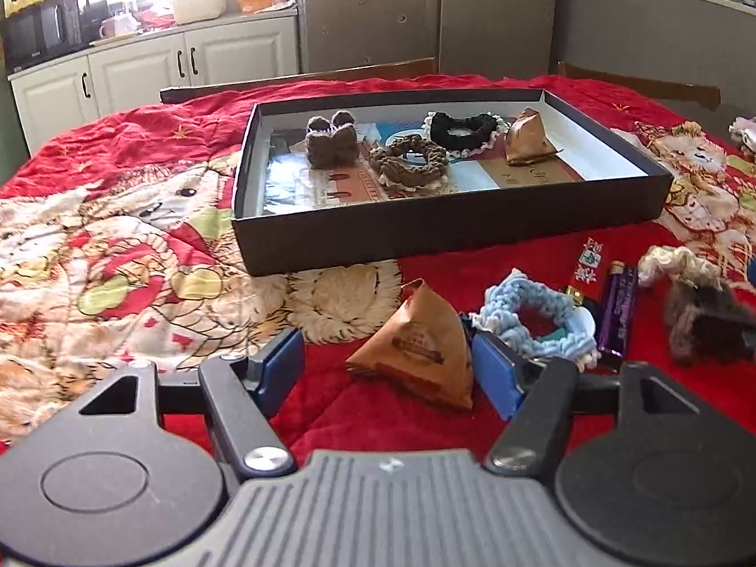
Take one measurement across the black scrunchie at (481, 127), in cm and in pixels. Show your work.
True size ≈ 5.5 cm
Edges: (430, 131), (492, 133)
Apparent size = sqrt((492 - 430)^2 + (133 - 131)^2) = 62 px
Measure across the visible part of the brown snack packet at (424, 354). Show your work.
True size ≈ 4.6 cm
Edges: (384, 324), (472, 390)
Apparent size = sqrt((472 - 384)^2 + (390 - 324)^2) = 110 px
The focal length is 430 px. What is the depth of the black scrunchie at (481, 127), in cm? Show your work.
Depth = focal length * true size / apparent size = 430 * 5.5 / 62 = 38.1 cm
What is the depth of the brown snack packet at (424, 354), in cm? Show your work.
Depth = focal length * true size / apparent size = 430 * 4.6 / 110 = 18.0 cm
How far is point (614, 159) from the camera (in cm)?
34.5
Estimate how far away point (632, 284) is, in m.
0.223
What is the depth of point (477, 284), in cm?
24.1
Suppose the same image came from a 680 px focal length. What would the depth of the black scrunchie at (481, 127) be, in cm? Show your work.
Depth = focal length * true size / apparent size = 680 * 5.5 / 62 = 60.3 cm
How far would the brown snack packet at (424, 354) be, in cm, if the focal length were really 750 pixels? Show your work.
Depth = focal length * true size / apparent size = 750 * 4.6 / 110 = 31.4 cm
